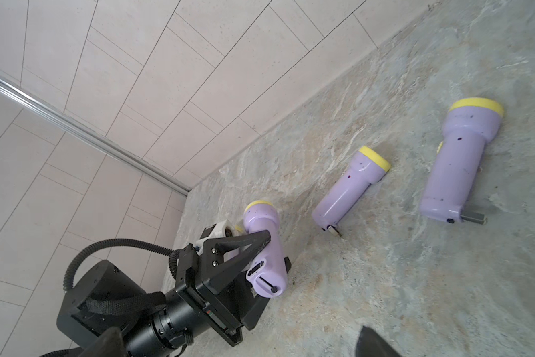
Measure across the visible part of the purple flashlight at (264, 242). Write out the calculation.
Physical size ≈ 11.6 cm
Edges: (262, 200), (267, 297)
Size in the image = √((267 − 262)² + (297 − 200)²) = 97 px
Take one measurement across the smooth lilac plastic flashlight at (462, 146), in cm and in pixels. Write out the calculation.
Physical size ≈ 12.1 cm
Edges: (450, 223), (471, 98)
Size in the image = √((471 − 450)² + (223 − 98)²) = 127 px
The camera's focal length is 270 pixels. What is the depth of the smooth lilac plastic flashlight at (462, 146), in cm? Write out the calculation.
Depth = focal length × physical size / size in the image = 270 × 12.1 / 127 = 25.7 cm
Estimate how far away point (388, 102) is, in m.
0.418
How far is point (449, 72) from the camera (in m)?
0.358
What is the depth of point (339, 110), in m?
0.503
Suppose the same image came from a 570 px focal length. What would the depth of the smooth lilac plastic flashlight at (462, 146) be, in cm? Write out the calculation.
Depth = focal length × physical size / size in the image = 570 × 12.1 / 127 = 54.3 cm
